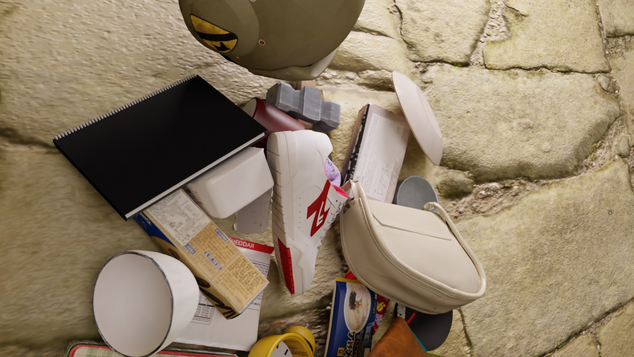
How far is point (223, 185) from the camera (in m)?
0.555
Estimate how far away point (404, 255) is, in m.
0.635
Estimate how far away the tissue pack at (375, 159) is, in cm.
78.4
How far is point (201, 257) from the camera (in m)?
0.532
